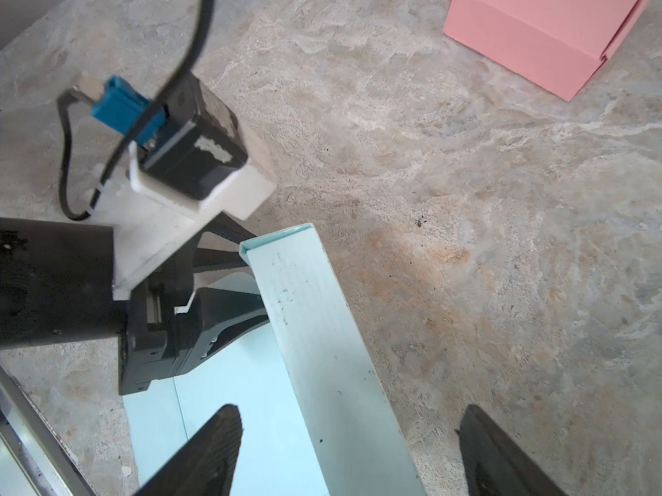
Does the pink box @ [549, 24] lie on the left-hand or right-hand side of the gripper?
Right.

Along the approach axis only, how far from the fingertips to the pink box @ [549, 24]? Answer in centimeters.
26.4 cm.

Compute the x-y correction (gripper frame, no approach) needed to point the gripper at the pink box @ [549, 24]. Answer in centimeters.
Right by 19.1 cm, up by 14.2 cm.

